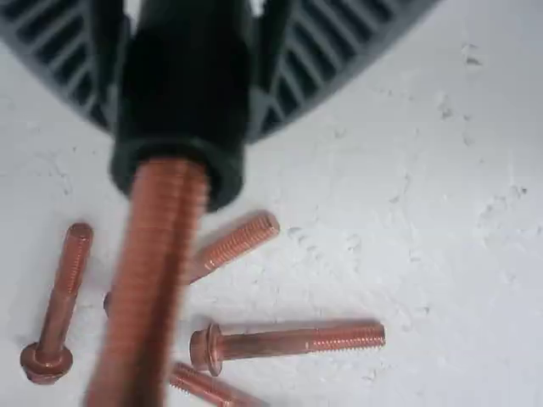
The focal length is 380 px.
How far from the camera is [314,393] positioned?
0.21 meters

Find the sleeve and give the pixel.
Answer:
[182,126]

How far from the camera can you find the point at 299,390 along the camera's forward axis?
0.21 meters
